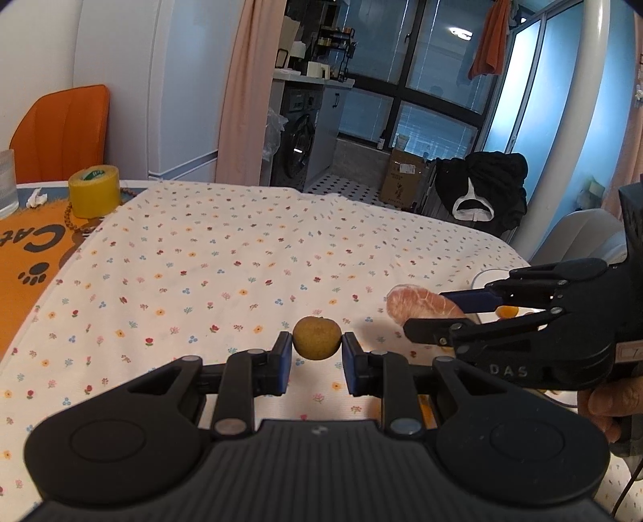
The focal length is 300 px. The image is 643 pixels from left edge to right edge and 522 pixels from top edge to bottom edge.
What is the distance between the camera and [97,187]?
0.300 m

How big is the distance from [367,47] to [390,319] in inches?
110.78

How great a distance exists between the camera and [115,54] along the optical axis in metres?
0.575

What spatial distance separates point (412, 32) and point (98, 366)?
2924 mm

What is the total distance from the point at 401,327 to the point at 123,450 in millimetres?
258

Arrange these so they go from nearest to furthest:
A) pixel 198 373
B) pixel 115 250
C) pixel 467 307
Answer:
pixel 198 373, pixel 467 307, pixel 115 250

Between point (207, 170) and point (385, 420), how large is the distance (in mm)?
1140

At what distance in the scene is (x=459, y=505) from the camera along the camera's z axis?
1.37 inches

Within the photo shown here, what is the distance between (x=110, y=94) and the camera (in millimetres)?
653

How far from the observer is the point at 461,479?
4.1 centimetres

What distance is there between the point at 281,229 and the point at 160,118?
2.104ft

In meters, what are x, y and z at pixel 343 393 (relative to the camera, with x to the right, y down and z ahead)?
(0.018, 0.092, 0.206)

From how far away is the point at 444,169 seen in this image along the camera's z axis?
3.596 feet

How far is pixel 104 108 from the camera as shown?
625 mm

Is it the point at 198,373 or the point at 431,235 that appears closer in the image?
the point at 198,373

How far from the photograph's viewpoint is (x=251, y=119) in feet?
3.503

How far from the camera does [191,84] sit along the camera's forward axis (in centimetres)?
73.7

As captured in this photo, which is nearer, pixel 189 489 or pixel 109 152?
pixel 189 489

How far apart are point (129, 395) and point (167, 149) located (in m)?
0.916

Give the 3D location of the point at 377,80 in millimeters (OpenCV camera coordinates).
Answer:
(523, -1688, 2261)

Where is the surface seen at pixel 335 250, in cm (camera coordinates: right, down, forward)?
(2.0, -2.2, 35.9)

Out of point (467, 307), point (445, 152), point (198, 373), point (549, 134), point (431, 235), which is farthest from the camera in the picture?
point (445, 152)

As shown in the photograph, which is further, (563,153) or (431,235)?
(563,153)
